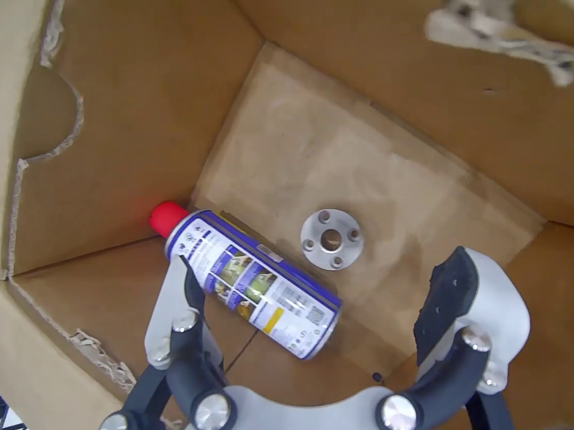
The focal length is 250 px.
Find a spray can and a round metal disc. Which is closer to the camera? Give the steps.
Spray can: pixel (253, 278), depth: about 20.3 cm
Round metal disc: pixel (332, 238), depth: about 22.4 cm
Compare the depths: 20.3 < 22.4
Closer: spray can
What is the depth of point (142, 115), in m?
0.168
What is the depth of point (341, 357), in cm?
25.9
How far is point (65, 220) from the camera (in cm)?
16.3
